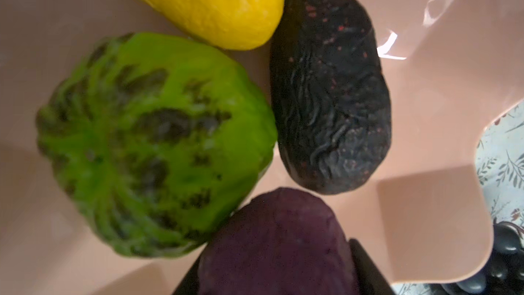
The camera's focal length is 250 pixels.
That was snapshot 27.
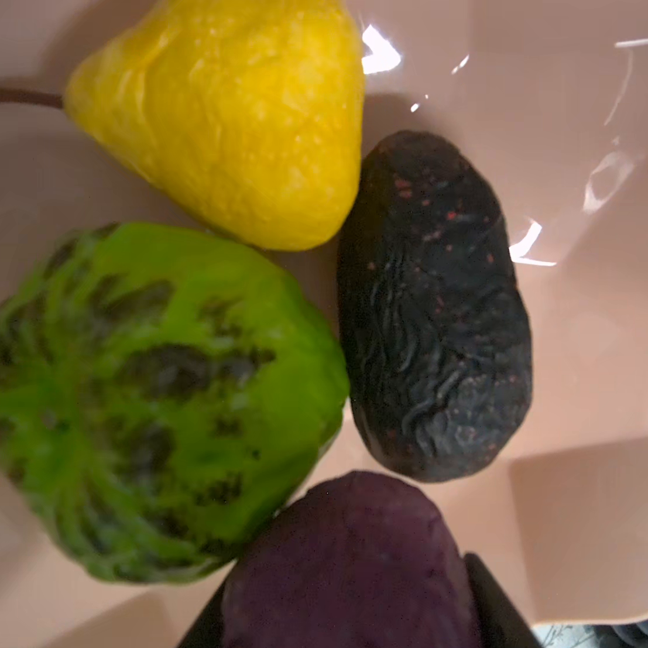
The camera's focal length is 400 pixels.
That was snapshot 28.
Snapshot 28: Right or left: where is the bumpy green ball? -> left
